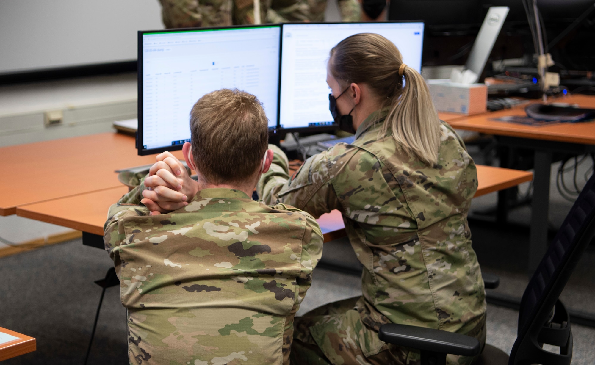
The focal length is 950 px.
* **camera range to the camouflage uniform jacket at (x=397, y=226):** 248.4 centimeters.
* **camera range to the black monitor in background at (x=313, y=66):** 327.0 centimeters.
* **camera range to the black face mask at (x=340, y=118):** 273.7 centimeters.
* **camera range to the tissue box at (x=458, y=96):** 427.8 centimeters.
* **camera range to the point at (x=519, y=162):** 457.0 centimeters.
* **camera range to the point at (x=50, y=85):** 467.9 centimeters.
